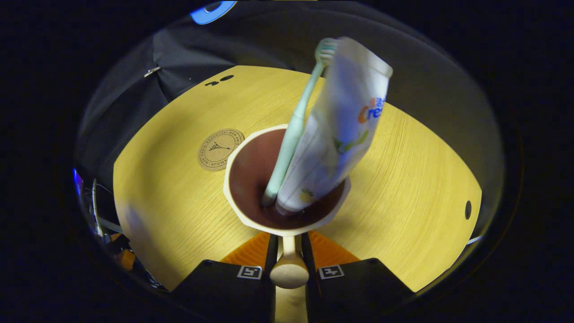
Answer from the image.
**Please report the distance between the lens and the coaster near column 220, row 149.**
about 22.4 cm

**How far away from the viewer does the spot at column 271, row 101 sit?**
about 28.1 cm

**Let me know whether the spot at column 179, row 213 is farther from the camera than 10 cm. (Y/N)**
Y

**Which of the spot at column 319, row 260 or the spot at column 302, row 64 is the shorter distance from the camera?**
the spot at column 319, row 260

